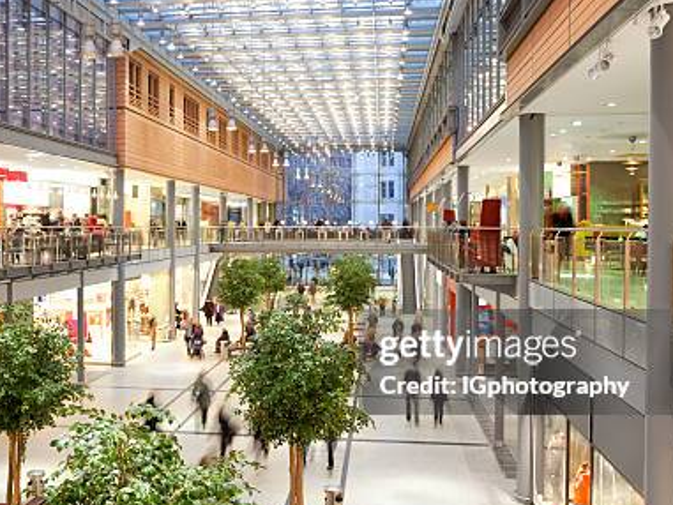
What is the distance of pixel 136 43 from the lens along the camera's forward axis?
80.6 ft

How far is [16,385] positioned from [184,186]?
2963 cm

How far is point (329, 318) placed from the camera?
11145 mm

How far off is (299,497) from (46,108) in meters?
14.6

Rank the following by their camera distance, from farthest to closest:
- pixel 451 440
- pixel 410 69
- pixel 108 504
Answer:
pixel 410 69, pixel 451 440, pixel 108 504

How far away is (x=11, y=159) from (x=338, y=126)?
29375mm

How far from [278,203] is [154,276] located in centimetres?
3765

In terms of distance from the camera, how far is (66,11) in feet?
70.7

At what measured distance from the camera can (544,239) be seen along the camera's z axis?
39.5ft

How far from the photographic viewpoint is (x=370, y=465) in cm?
1534

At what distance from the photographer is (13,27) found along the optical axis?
1887cm

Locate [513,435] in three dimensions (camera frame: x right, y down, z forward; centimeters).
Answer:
(333, 347, 1588)

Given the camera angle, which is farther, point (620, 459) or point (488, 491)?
point (488, 491)

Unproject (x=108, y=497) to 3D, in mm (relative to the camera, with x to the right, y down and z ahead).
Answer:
(-1076, 1157, 3784)

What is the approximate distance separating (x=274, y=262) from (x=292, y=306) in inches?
806

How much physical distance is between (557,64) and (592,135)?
27.3ft

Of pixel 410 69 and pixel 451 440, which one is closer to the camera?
pixel 451 440

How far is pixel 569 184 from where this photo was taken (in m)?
26.6

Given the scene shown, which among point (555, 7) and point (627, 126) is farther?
point (627, 126)

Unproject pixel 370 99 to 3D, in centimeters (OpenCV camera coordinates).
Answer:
(160, -741, 3969)

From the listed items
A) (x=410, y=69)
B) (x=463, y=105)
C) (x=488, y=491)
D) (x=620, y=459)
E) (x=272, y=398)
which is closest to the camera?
(x=620, y=459)

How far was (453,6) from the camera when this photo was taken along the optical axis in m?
22.4

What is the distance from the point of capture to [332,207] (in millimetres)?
71227
